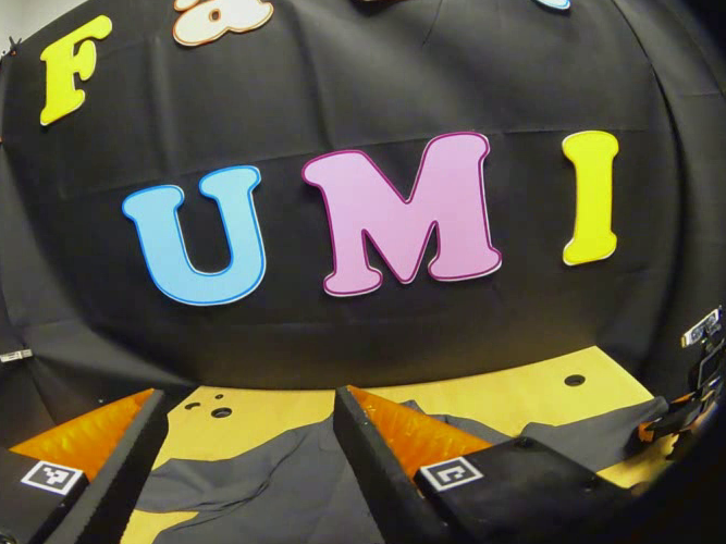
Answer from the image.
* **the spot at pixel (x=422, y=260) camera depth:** 67.4 cm
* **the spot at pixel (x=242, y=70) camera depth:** 55.8 cm
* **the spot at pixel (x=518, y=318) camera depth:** 71.6 cm
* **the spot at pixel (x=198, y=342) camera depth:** 77.2 cm
